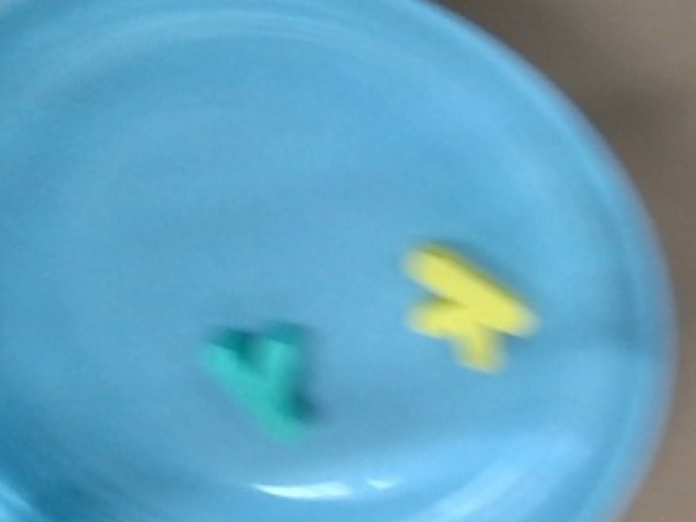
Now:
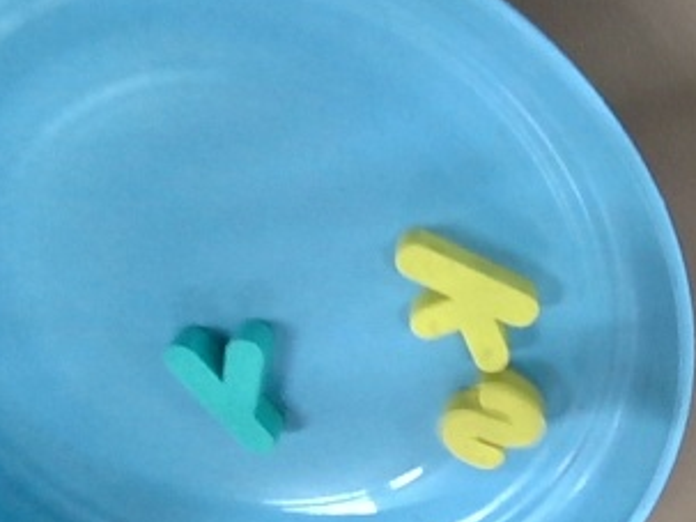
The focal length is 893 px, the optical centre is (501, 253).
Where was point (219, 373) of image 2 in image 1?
[251, 370]
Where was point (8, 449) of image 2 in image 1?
[56, 441]
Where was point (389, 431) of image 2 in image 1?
[397, 423]
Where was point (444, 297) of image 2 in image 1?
[444, 300]
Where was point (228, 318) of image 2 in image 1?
[256, 322]
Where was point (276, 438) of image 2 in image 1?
[301, 429]
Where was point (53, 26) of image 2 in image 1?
[114, 68]
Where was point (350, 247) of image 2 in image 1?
[364, 258]
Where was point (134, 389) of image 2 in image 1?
[170, 386]
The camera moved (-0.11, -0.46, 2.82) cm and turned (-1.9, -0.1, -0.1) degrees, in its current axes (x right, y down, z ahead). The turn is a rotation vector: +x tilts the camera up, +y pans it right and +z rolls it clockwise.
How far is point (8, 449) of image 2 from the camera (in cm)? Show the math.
In image 1: (56, 441)
Lens distortion: small
Corrected for the turn = (56, 441) rotated by (1.9, 0.1, 0.1) degrees = (60, 409)
Parallax in x = 60 - 8 = 52 px
Pixels from centre = 60 - 501 = -441 px
Depth = (focal length * move right - pixels from centre * move ahead) / parallax = (893 * (-0.11) - (-441) * 2.82) / 52 = (-98.23 - (-1243.62)) / 52 = 1145.39 / 52 = 22.0 cm
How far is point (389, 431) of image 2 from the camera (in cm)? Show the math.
In image 1: (397, 423)
Lens distortion: small
Corrected for the turn = (397, 423) rotated by (1.9, 0.1, 0.1) degrees = (399, 392)
Parallax in y = 392 - 431 = -39 px
Pixels from centre = 392 - 253 = 139 px
Depth = (focal length * move down - pixels from centre * move ahead) / parallax = (893 * (-0.46) - 139 * 2.82) / (-39) = (-410.78 - 391.98) / (-39) = -802.76 / (-39) = 20.6 cm
